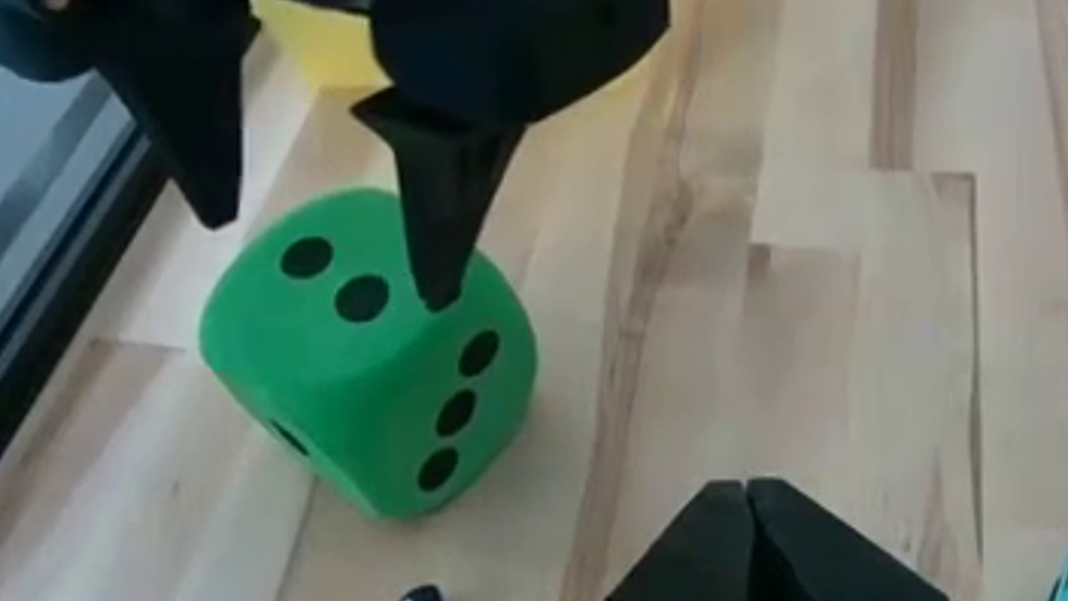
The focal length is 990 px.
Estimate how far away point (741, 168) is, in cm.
41.6
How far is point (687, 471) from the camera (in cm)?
33.6
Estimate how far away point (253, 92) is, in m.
0.481
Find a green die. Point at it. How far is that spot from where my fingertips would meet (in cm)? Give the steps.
Where the fingertips would meet: at (748, 515), depth ≈ 11.0 cm
Green die: at (383, 380), depth ≈ 28.2 cm
Ahead = object depth - fingertip depth = 28.2 - 11.0 = 17.2 cm
Right of the fingertips ≈ -8.8 cm
Down from the fingertips ≈ -0.8 cm
Total distance = √(ahead² + right² + down²) = √(17.2² + (-8.8)² + (-0.8)²) = 19.3 cm
